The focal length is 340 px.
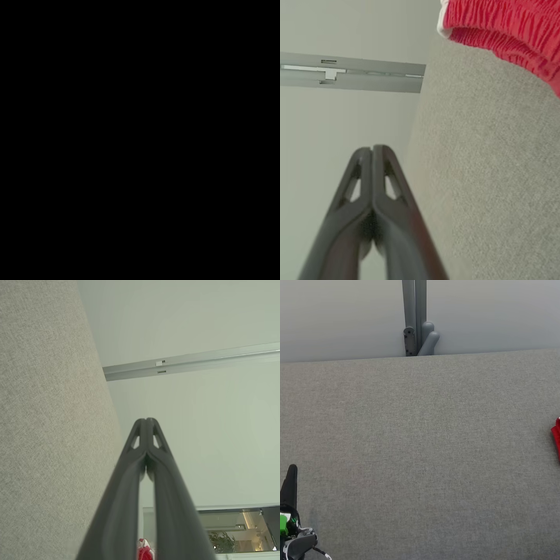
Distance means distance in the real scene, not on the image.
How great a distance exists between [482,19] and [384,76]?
635mm

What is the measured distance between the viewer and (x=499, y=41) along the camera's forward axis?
0.199 m

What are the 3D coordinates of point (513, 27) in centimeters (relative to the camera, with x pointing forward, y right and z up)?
(17.0, 4.4, 5.4)

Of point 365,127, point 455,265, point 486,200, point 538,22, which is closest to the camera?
point 538,22

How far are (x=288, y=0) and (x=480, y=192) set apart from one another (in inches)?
23.49

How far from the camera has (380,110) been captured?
845 millimetres

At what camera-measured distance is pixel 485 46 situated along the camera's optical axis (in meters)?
0.209

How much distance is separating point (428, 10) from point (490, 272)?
618mm

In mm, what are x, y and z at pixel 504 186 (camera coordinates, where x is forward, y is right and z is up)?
(249, 57, -32)

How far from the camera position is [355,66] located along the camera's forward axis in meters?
0.776

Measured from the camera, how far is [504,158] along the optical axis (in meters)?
0.251

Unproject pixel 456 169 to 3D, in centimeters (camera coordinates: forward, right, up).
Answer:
(32.1, 3.2, -2.7)

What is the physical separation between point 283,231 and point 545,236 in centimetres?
94.4

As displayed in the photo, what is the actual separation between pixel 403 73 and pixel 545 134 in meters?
0.629

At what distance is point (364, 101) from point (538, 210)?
653mm

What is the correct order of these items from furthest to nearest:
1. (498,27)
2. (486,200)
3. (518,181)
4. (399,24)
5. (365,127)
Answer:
(365,127) → (399,24) → (486,200) → (518,181) → (498,27)

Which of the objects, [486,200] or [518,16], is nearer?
[518,16]

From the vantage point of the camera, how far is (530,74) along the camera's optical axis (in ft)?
0.743

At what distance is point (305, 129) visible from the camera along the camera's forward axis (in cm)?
82.3

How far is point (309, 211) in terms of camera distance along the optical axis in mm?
972

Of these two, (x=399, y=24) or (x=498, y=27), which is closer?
(x=498, y=27)

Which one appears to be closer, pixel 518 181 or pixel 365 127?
pixel 518 181

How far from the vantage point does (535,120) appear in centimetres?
22.2
